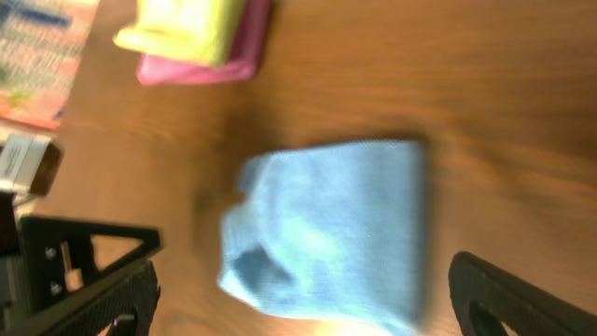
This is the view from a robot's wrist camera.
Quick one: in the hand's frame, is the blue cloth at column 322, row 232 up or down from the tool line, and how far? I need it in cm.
You'd move 6.0 cm down.
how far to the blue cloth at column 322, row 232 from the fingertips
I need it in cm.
I'd put it at 12.1 cm.
